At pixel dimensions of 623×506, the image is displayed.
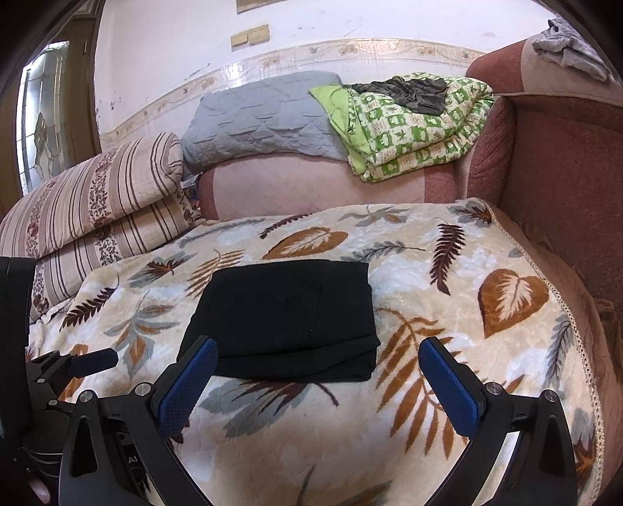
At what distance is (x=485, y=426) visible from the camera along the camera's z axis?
0.152 feet

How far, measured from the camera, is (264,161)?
0.64 meters

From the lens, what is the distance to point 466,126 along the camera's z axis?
0.47 meters

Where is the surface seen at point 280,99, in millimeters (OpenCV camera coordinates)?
(-111, -512, 593)

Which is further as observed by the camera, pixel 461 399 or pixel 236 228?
pixel 236 228

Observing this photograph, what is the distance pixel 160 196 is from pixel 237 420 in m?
0.52

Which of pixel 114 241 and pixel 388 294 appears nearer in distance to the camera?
pixel 388 294

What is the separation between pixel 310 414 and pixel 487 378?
0.17 metres

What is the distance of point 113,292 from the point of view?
362mm

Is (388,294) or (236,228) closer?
(388,294)

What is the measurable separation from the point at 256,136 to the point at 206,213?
0.30 m

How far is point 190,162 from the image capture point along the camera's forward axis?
2.176 ft

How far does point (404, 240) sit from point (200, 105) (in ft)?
2.91

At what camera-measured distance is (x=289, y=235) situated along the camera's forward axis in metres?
0.51

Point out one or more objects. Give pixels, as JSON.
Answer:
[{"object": "red-brown armrest", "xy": [564, 167]}]

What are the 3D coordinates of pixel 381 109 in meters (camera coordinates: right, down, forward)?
(0.156, -0.385, 0.477)

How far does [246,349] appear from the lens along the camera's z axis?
0.685 ft

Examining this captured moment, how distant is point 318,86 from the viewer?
1.943ft
